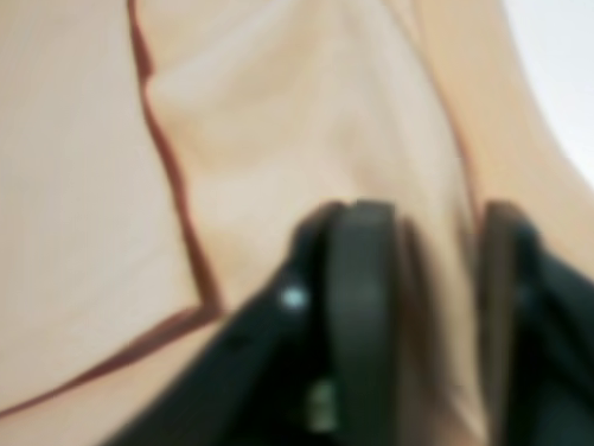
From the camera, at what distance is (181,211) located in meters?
0.146

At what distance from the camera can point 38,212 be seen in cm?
16.3

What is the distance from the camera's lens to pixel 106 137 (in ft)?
0.521

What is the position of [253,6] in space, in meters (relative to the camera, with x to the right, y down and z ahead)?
(-0.008, -0.045, 0.146)

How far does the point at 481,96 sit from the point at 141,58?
0.077 meters

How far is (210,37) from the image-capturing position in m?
0.150

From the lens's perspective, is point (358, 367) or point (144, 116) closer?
point (358, 367)

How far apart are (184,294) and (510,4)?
8.9 centimetres

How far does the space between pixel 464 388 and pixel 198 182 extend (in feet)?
0.233

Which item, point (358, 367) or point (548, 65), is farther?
point (548, 65)

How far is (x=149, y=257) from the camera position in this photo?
147mm

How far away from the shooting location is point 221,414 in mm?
73

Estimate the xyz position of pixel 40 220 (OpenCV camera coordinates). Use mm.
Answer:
(-56, 0, 163)

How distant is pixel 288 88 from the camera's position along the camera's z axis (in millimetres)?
138

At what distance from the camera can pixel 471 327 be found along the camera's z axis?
0.359 ft

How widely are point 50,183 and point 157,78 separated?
36 millimetres

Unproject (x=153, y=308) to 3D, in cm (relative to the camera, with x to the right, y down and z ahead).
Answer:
(-2.9, 1.8, 14.4)

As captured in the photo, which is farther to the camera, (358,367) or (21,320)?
(21,320)

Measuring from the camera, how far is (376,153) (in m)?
0.125

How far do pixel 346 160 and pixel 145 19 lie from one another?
0.062 m
